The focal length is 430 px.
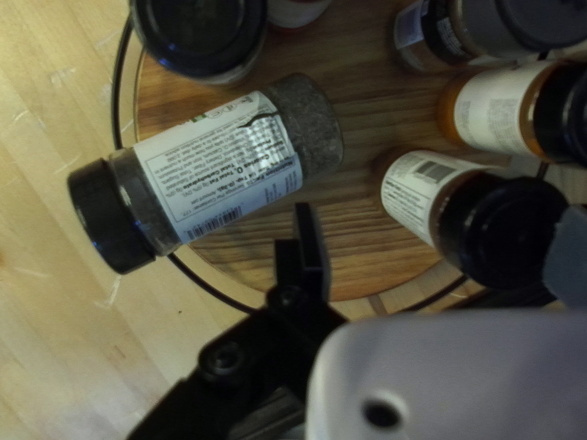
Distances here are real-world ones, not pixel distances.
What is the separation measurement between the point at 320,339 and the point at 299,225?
0.044m

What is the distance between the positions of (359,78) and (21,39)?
20.5cm

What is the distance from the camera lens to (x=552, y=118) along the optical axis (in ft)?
0.540

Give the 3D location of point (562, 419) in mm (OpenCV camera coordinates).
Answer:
(38, 29, 65)

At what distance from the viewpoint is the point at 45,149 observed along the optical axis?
0.873 feet

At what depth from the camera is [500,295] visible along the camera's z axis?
0.317m

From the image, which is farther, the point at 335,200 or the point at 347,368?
the point at 335,200

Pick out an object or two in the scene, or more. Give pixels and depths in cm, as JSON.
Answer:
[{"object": "cap", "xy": [504, 228], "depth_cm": 17.4}, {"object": "white-labelled spice jar", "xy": [413, 192], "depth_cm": 21.5}, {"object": "round wooden tray", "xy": [360, 269], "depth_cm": 28.0}]

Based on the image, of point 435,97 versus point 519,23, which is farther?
point 435,97

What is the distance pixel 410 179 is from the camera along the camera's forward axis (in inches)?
8.69

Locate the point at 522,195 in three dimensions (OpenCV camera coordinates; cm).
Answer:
(8.8, -0.9, 17.2)

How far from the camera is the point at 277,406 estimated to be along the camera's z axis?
32.1cm

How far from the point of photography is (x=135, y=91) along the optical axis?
240 mm

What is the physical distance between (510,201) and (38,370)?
12.81 inches

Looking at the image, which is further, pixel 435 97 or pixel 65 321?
pixel 65 321

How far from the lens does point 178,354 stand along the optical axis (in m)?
0.314

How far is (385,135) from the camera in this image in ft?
0.847

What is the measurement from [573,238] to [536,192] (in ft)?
0.104
